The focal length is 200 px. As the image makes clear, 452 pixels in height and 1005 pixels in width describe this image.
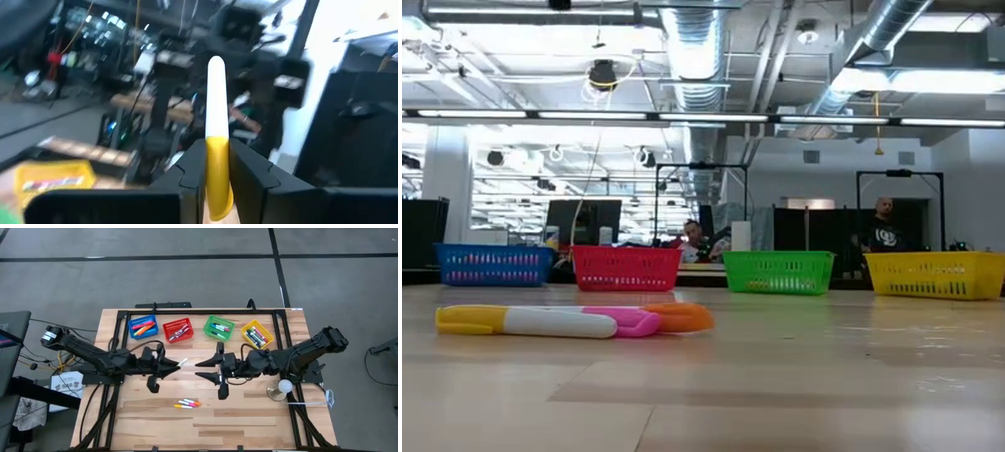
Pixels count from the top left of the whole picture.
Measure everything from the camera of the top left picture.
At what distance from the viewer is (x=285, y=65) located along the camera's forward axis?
23.9 centimetres

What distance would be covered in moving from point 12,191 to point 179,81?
0.53 metres

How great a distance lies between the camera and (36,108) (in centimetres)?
342.3

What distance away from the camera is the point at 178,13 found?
4048 millimetres

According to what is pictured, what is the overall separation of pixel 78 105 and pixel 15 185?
4245 millimetres

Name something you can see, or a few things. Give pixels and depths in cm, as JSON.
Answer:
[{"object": "marker", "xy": [216, 134], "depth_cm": 10.2}]

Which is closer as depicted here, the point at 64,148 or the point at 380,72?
the point at 64,148

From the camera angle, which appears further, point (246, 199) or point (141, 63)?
point (141, 63)

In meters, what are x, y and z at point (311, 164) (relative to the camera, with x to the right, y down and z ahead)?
(1.498, 0.693, 2.657)

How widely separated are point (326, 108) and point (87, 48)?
173.97 inches

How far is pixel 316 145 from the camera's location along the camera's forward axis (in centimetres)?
264.1

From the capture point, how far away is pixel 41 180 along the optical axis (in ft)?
1.68

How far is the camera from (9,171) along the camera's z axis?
1.795ft

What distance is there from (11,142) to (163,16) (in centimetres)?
321.7

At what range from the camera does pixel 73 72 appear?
161.23 inches

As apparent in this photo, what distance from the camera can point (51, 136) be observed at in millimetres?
2660

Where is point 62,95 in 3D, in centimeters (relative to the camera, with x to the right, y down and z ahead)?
(-281.5, -35.5, 415.1)

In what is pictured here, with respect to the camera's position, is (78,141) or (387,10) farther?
(78,141)
